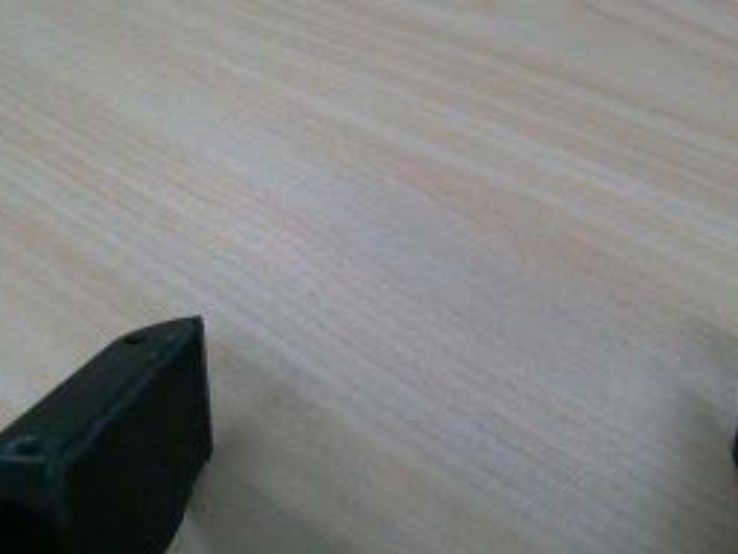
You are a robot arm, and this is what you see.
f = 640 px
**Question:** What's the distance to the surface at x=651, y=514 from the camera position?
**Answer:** approximately 9.3 cm

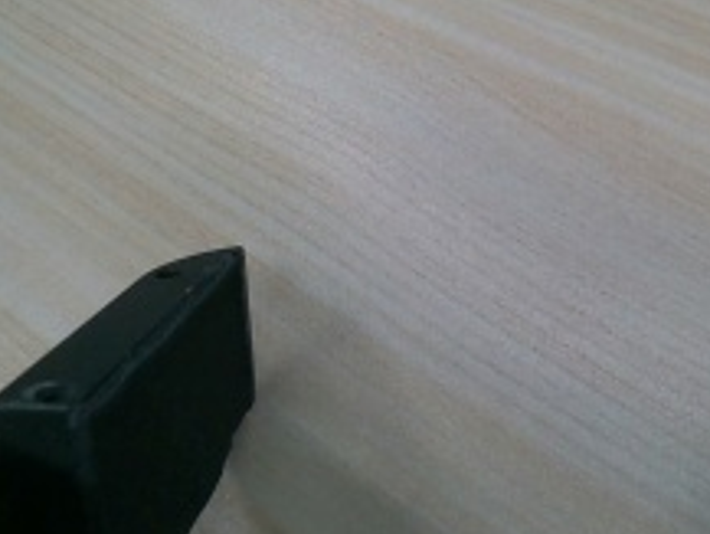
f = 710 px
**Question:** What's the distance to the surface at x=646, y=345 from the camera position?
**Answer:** approximately 10.0 cm

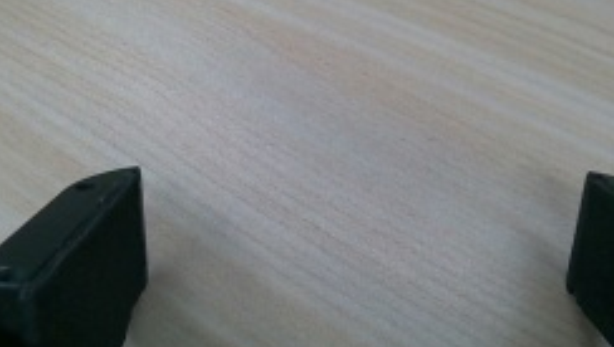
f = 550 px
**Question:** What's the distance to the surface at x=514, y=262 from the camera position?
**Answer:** approximately 10.6 cm

